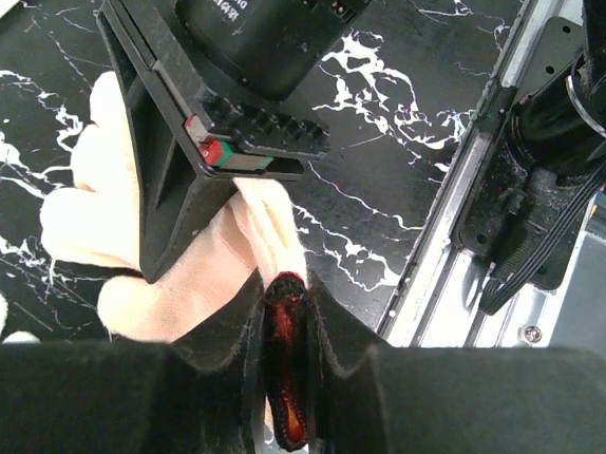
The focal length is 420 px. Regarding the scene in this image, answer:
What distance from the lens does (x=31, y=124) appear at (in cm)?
25.7

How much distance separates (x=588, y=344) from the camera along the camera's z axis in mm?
254

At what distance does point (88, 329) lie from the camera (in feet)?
0.753

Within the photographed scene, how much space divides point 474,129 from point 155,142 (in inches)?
8.48

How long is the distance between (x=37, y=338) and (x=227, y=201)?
0.493ft

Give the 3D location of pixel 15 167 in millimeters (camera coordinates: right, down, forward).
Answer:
(-179, -37, 249)

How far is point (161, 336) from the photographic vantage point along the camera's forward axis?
0.209 m

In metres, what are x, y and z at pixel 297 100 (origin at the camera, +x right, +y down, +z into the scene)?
(-0.003, -0.055, 0.181)

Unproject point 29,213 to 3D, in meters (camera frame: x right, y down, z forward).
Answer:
(-0.166, -0.008, 0.243)

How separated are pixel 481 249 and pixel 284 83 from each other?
16.9 cm

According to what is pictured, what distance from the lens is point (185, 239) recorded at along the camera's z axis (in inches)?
6.91

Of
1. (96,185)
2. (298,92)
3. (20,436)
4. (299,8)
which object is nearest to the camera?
(20,436)

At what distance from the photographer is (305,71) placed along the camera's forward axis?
160 mm

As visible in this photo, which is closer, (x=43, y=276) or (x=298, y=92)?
(x=298, y=92)

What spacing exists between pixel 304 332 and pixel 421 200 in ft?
0.589

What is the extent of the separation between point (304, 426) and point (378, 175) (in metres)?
0.190

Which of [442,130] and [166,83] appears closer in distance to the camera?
[166,83]

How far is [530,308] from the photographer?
25.7cm

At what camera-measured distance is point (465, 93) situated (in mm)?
295

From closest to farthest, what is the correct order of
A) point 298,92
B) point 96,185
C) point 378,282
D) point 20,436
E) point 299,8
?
point 20,436, point 299,8, point 298,92, point 96,185, point 378,282

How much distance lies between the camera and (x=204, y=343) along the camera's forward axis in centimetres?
7.9

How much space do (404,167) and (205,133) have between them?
6.85 inches

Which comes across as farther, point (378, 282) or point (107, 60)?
point (107, 60)
